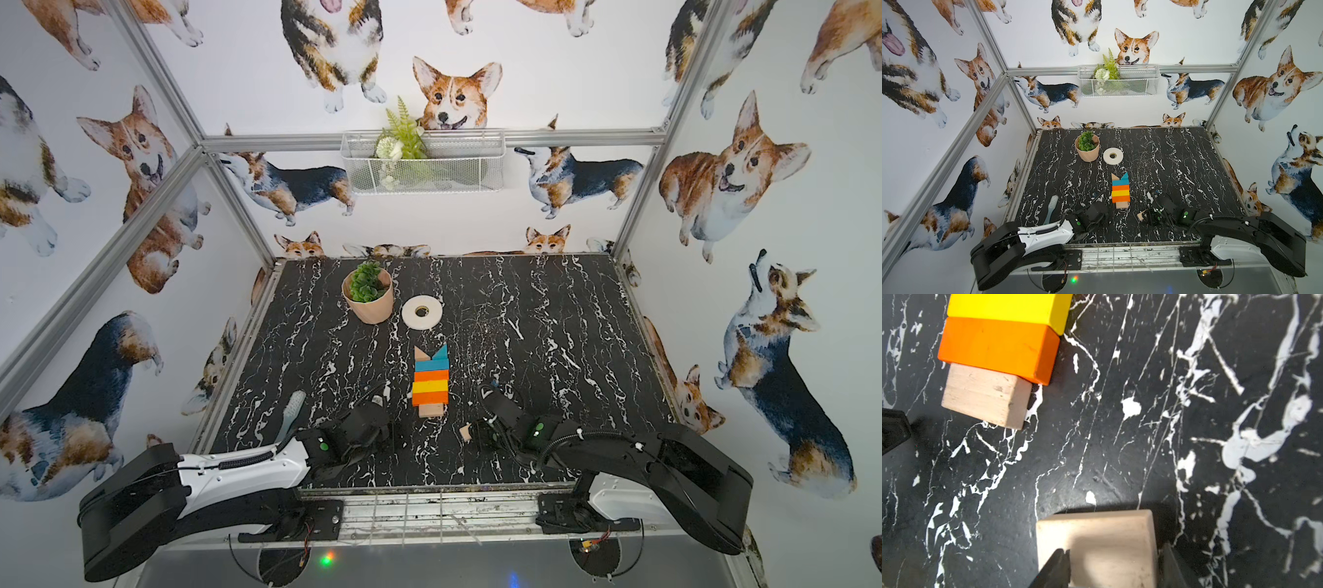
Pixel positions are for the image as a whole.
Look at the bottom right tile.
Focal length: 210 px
Robot: what's my move to the loose wood block at (x=1103, y=538) in my own frame, on all axes? A rough figure will do.
left: 6 mm, then up: 11 mm, then forward: 1 mm
